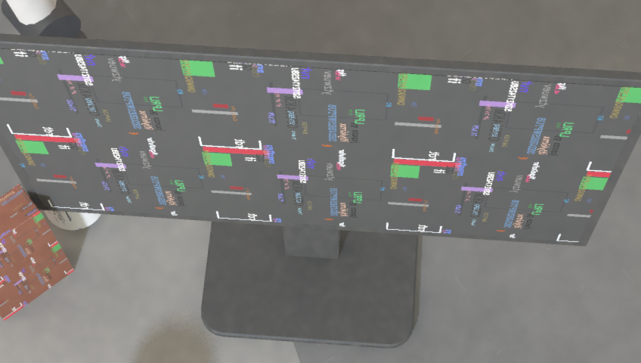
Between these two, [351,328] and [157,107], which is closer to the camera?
[157,107]

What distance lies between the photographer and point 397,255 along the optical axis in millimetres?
1331

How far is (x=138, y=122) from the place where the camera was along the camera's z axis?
3.424 ft

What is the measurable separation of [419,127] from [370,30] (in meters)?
0.460

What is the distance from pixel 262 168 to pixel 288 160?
0.099 feet

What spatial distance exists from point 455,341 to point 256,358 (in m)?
0.204

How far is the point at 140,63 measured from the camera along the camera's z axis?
0.951m

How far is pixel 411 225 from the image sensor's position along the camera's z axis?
3.949 ft

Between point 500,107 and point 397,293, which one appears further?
point 397,293

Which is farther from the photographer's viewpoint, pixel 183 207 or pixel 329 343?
pixel 329 343

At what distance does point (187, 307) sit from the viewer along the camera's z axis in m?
1.322

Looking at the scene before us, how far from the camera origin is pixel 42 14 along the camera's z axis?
1302 mm

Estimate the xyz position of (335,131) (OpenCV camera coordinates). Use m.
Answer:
(0.012, -0.040, 1.032)

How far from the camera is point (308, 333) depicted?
1298mm

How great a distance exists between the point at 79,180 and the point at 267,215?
7.03 inches

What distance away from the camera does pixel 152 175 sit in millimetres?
1142

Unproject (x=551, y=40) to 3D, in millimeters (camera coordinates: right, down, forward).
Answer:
(263, -160, 1444)
